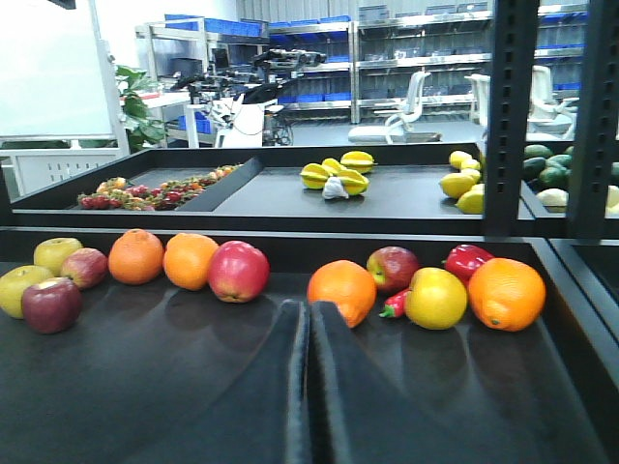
Q: How far off is pixel (252, 269) from whoever took this picture?
A: about 0.724 m
Q: Can you measure pixel (226, 171) to pixel (205, 185)?
A: about 0.102 m
Q: distance camera pixel (128, 216)
A: about 1.009 m
Q: Where along the depth axis is pixel (247, 333), counting from the camera?
A: about 0.667 m
Q: Judge whether pixel (498, 371) lies more than 0.9 m away from the camera.
A: no
Q: Please report the distance between the lens and pixel (112, 375).
A: about 0.594 m
Q: How far back from the lens is pixel (205, 185)?
A: about 1.439 m
